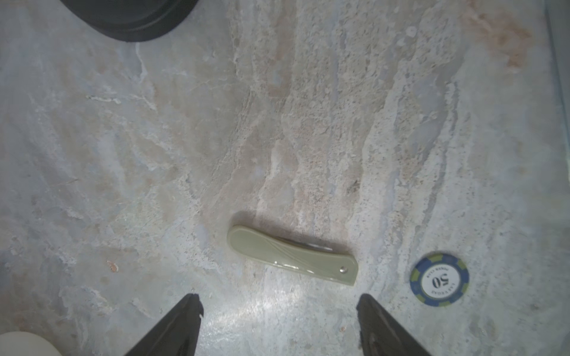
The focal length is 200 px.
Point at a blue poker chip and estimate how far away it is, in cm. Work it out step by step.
Location: (440, 273)
Edge pixels: (431, 255), (448, 305)
Span in pixels = sqrt((448 - 431)^2 + (305 - 255)^2) = 53 px
Physical span: about 4.2 cm
Distance from the camera = focal length * physical span / span in pixels = 200 * 4.2 / 53 = 15.8 cm
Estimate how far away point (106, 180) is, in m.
0.162
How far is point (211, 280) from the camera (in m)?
0.169
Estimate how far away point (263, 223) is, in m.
0.157
